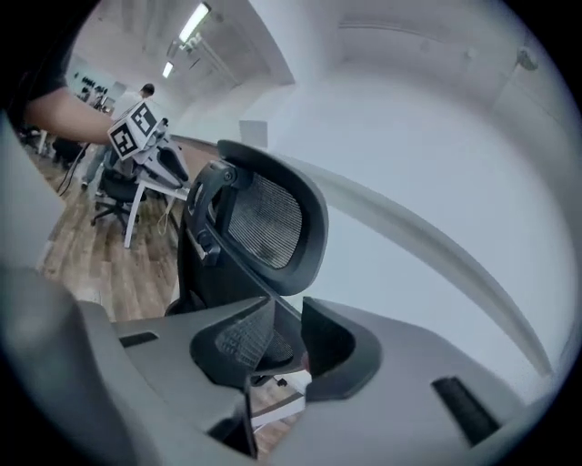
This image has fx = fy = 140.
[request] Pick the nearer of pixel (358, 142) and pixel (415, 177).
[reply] Pixel (415, 177)
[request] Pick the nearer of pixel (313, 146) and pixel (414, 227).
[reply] Pixel (414, 227)
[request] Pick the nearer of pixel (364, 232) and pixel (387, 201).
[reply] Pixel (387, 201)
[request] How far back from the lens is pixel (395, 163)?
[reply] Approximately 66.0 centimetres
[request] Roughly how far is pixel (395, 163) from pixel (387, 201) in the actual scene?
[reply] Approximately 24.6 centimetres
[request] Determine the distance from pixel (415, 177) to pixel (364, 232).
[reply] Approximately 46.4 centimetres
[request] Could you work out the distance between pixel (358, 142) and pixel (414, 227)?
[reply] Approximately 65.5 centimetres
